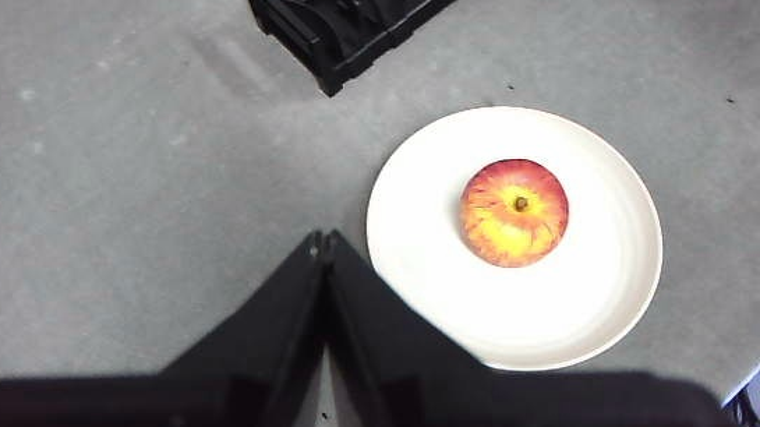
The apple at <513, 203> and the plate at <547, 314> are 8.0cm apart.
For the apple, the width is 7.2cm.
